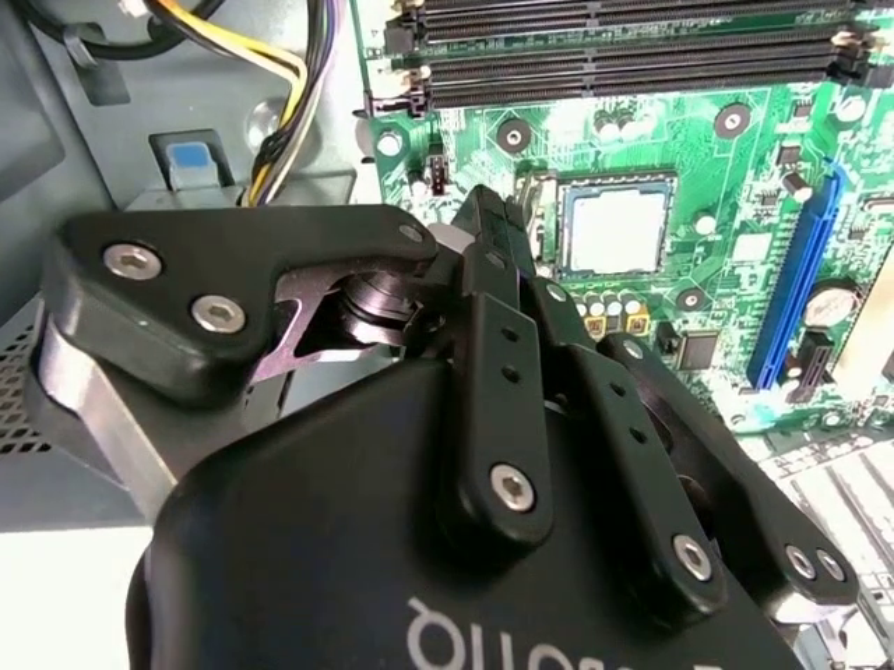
Width-wise, the small flat square silvery-grey cpu comes in at 1.4 in.
distance from the green motherboard near column 727, row 183 to the small flat square silvery-grey cpu near column 615, row 231 is roughly 1.7 in
